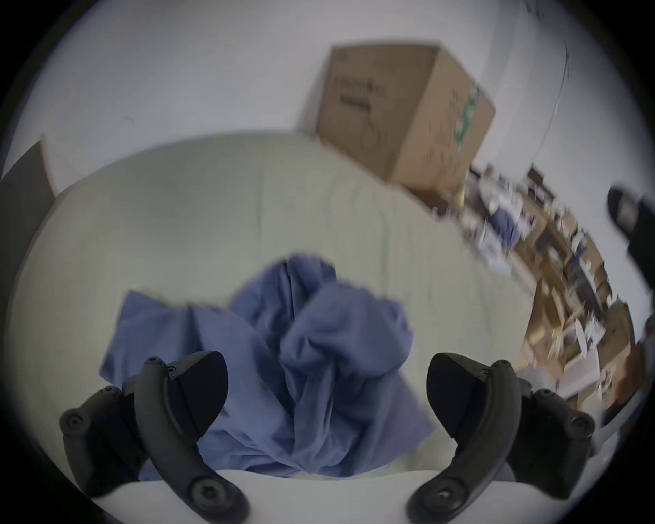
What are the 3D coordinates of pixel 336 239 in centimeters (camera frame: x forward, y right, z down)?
(34.0, 1.5, -4.2)

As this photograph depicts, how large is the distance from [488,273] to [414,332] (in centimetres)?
36.6

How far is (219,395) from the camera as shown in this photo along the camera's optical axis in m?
0.067

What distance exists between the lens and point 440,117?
438mm

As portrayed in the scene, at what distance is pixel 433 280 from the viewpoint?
339 millimetres

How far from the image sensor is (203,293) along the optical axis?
21.6 centimetres

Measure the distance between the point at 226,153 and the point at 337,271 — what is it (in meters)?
0.528

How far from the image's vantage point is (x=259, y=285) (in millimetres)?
225

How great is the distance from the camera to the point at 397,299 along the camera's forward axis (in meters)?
0.288

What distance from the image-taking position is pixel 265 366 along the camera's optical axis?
16.2 cm

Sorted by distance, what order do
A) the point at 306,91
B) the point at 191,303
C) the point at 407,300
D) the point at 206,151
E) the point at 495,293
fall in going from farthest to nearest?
the point at 306,91
the point at 206,151
the point at 495,293
the point at 407,300
the point at 191,303

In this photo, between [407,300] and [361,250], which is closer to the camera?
[407,300]

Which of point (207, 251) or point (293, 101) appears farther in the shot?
point (293, 101)

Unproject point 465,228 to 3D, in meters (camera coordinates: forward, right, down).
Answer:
(0.528, 0.453, -0.112)

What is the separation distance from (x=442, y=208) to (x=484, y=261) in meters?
0.248

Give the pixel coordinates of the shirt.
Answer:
[339, 337]

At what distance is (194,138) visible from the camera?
0.583m

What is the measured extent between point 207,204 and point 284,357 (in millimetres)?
326
